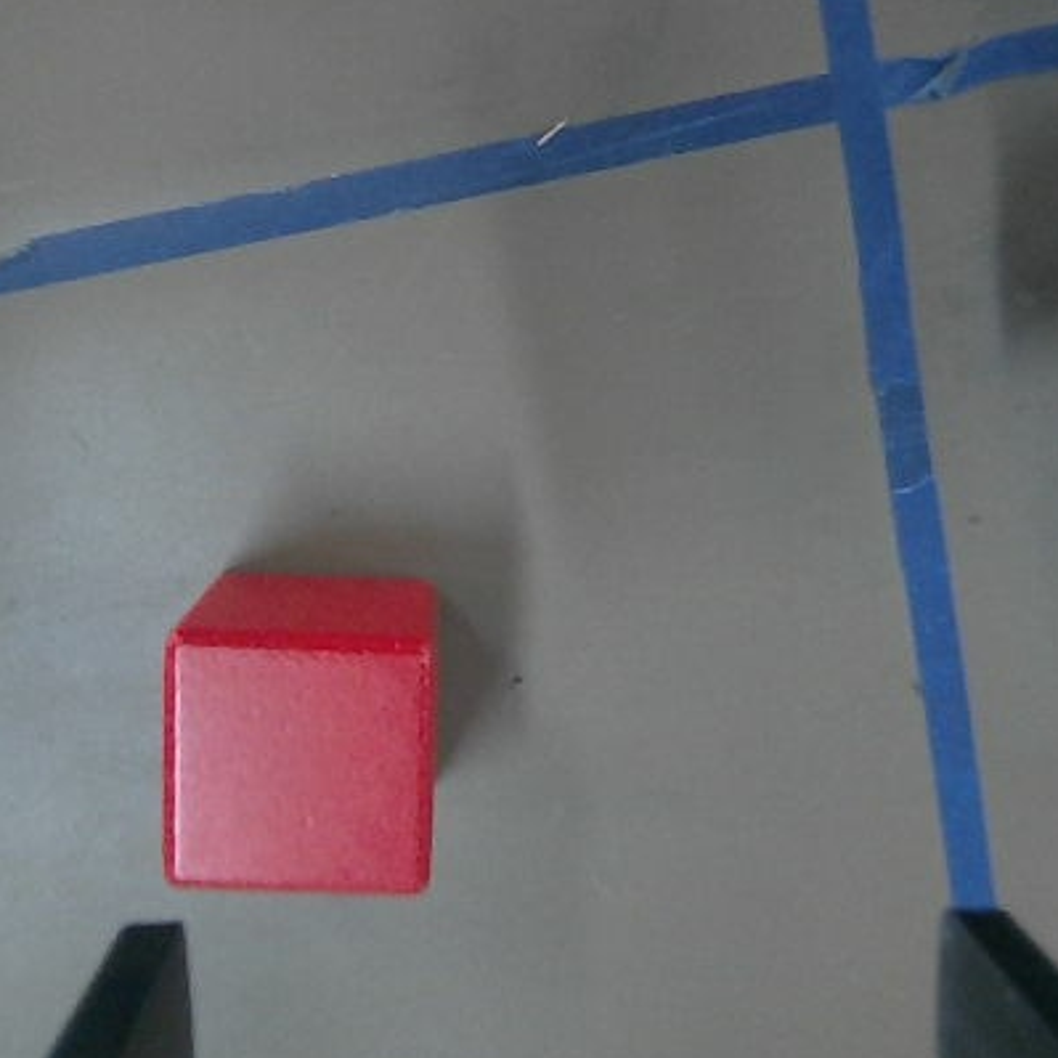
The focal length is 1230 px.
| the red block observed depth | 22.7 centimetres |
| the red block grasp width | 5.0 centimetres |
